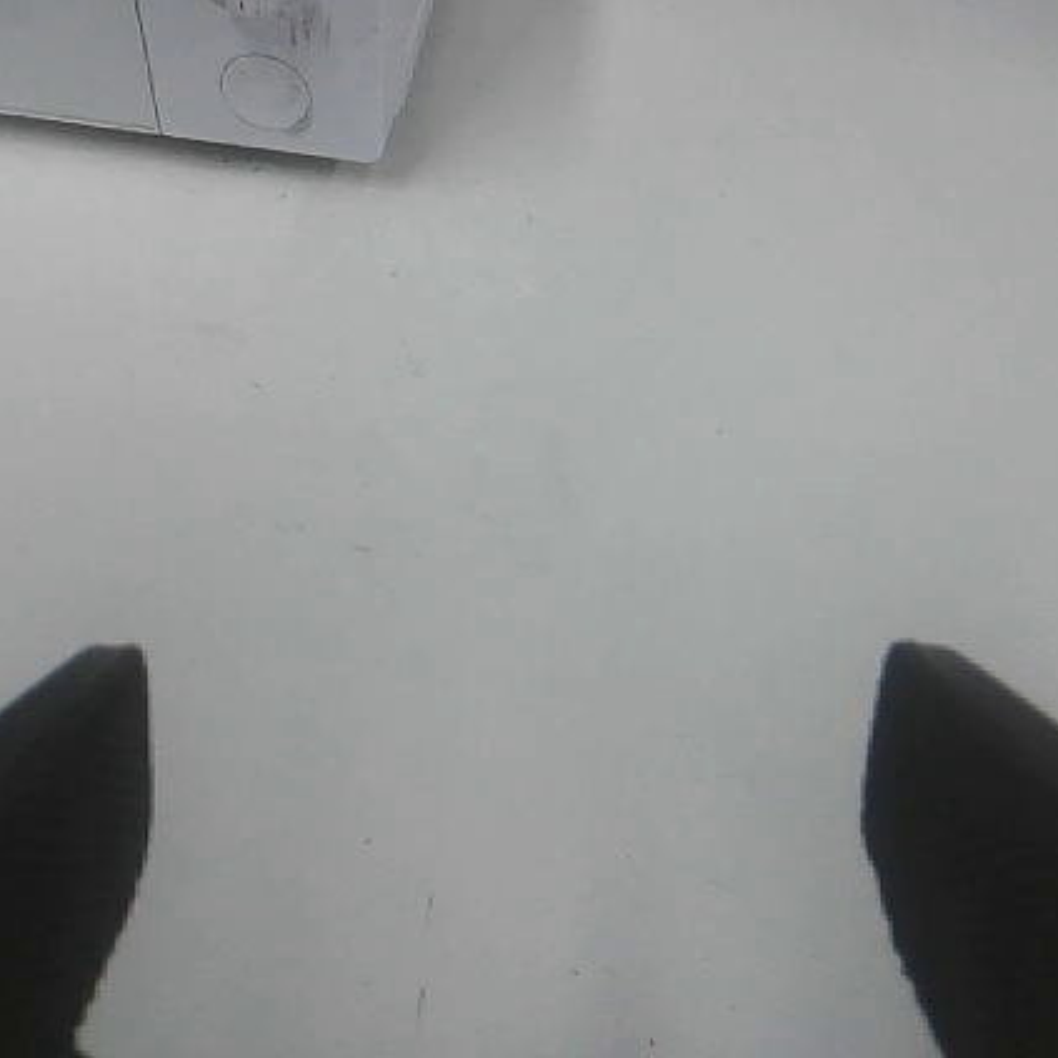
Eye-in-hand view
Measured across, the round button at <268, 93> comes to 4 centimetres.
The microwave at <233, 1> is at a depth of 45 centimetres.
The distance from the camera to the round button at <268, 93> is 50 centimetres.
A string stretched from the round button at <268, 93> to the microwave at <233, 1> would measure 5 centimetres.
